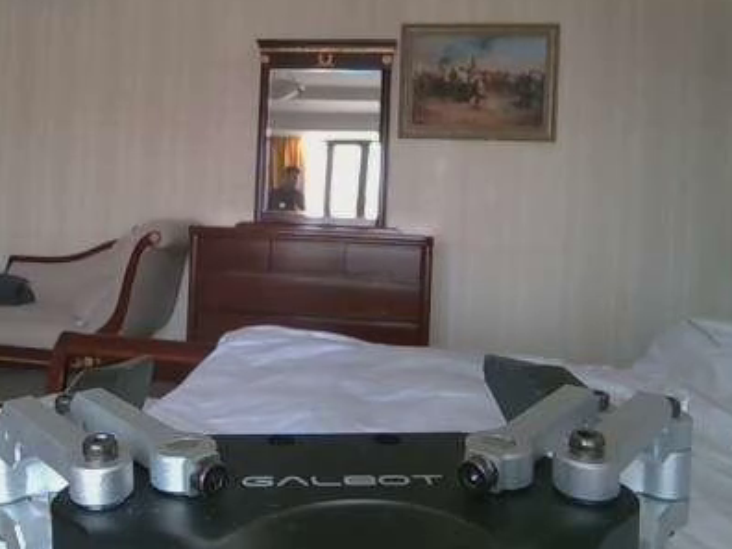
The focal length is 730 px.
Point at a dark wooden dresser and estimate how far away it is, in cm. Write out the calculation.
Location: (357, 281)
Endpoints: (191, 282), (430, 284)
Apparent size = √((430 − 191)² + (284 − 282)²) = 239 px
Real size ≈ 108.4 cm
Depth = focal length × real size / apparent size = 730 × 108.4 / 239 = 331.1 cm
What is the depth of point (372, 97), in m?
3.663
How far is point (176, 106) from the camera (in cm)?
386.4
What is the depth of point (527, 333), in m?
3.545
